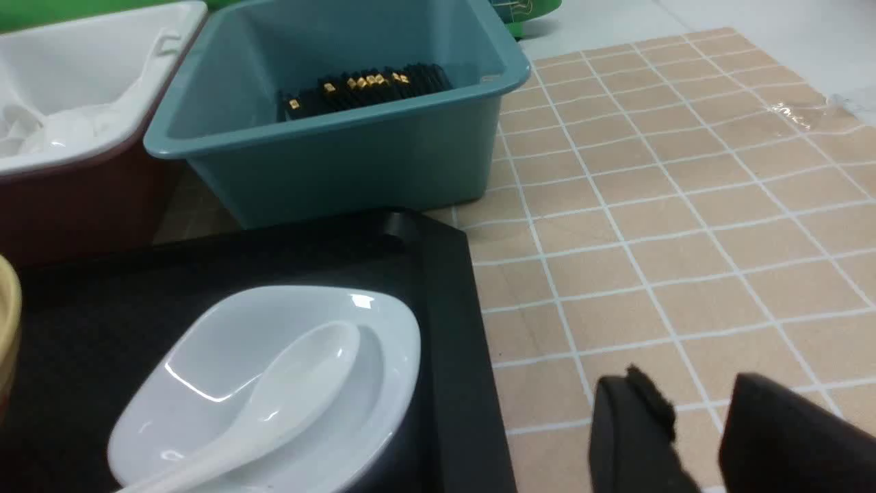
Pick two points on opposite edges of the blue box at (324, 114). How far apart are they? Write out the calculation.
Real size ≈ 21.1 cm
Edge pixels: (157, 114), (498, 114)
Size in the image = 498 - 157 = 341 px
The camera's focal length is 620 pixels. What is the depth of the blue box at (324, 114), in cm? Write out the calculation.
Distance = focal length * real size / size in the image = 620 * 21.1 / 341 = 38.4 cm
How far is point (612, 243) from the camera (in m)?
0.37
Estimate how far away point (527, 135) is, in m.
0.49
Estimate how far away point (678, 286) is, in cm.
33.7
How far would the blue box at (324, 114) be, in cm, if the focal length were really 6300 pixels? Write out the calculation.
Distance = focal length * real size / size in the image = 6300 * 21.1 / 341 = 389.8 cm
